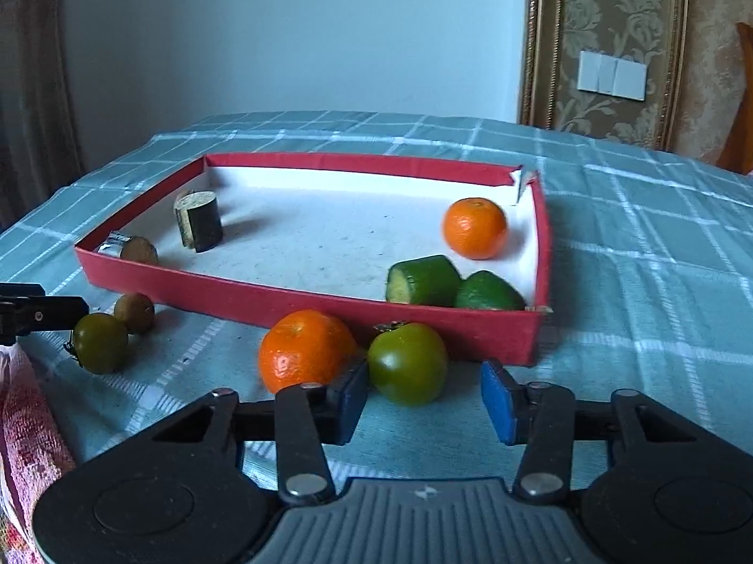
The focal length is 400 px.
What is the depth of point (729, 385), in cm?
17.2
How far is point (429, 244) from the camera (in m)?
0.284
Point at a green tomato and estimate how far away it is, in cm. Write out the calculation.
Pixel: (406, 359)
Edge pixels: (403, 326), (414, 405)
Span in the image = sqrt((414 - 403)^2 + (405 - 326)^2) = 80 px
Actual span: about 3.3 cm
Distance = focal length * actual span / span in the image = 400 * 3.3 / 80 = 16.5 cm
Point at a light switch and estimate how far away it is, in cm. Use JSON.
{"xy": [630, 79], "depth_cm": 74.7}
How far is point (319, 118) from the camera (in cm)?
62.5
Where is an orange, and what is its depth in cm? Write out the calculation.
Pixel: (475, 224)
Edge pixels: (442, 228), (507, 228)
Span in the image = 507 - 442 = 65 px
Actual span: about 4.2 cm
Distance = focal length * actual span / span in the image = 400 * 4.2 / 65 = 25.8 cm
